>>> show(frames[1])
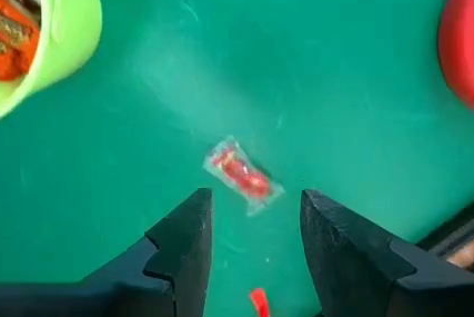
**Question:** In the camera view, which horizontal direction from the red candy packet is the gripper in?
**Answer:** right

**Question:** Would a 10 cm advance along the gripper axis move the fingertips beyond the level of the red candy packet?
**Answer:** nope

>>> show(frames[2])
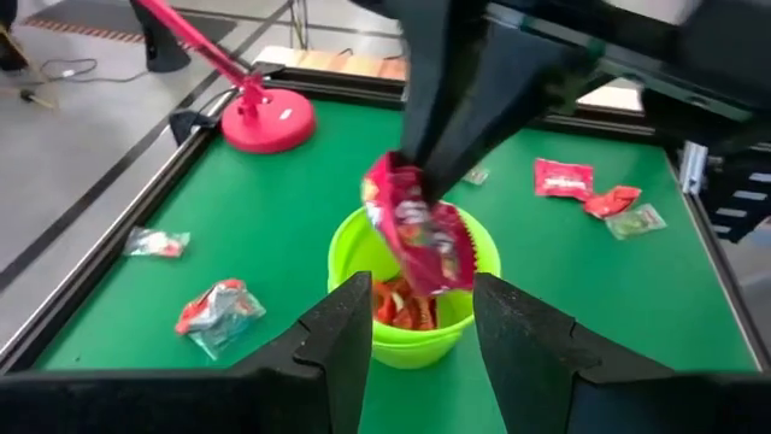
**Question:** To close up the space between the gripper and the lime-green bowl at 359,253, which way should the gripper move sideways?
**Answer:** left

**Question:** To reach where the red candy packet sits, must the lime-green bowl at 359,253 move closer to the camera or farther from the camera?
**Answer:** closer

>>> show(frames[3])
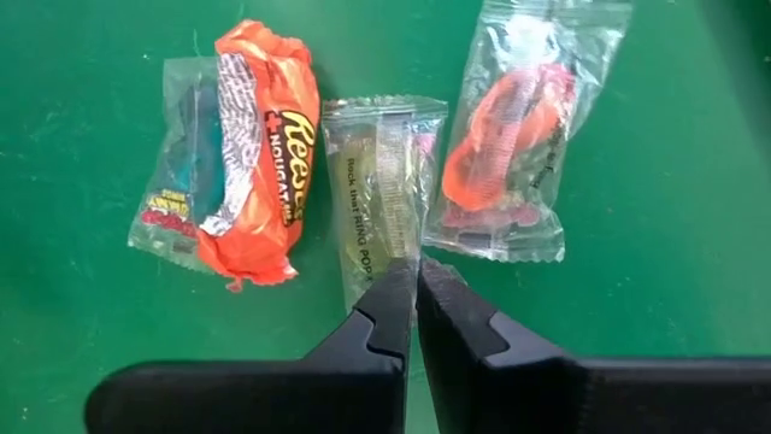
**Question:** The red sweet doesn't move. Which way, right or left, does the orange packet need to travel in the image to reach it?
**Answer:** right

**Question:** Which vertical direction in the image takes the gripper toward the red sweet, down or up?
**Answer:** up

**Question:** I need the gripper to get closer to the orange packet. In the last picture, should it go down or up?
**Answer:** up

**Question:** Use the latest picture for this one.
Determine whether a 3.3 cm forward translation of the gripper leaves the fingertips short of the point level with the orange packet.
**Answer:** nope

